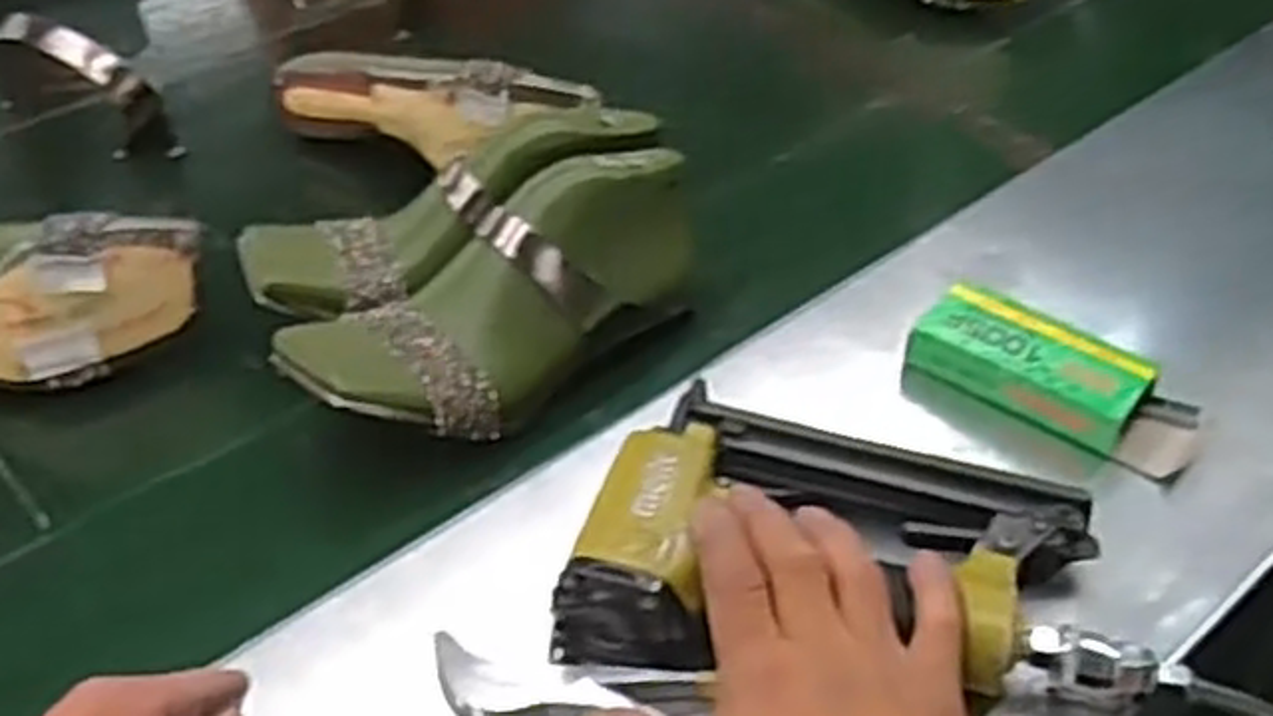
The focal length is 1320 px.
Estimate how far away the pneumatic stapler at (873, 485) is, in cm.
54.5
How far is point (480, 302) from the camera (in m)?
0.62
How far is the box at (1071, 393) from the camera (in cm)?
62.4
